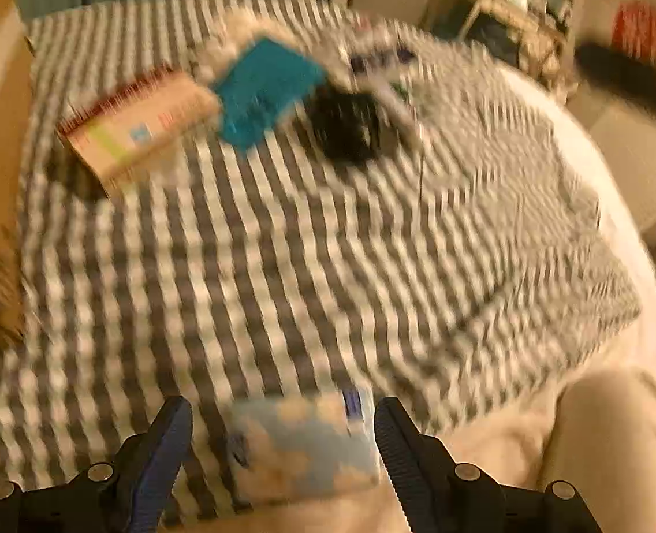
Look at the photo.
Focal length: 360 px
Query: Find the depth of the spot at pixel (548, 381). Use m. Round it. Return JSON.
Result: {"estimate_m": 0.24}
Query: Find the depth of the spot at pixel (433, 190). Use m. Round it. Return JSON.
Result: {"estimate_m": 0.29}
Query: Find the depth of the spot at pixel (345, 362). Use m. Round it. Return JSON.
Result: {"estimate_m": 0.19}
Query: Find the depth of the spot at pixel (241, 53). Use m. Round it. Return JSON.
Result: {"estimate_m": 0.25}
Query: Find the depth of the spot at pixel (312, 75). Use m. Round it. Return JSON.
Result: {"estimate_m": 0.24}
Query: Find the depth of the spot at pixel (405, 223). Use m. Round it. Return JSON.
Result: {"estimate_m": 0.27}
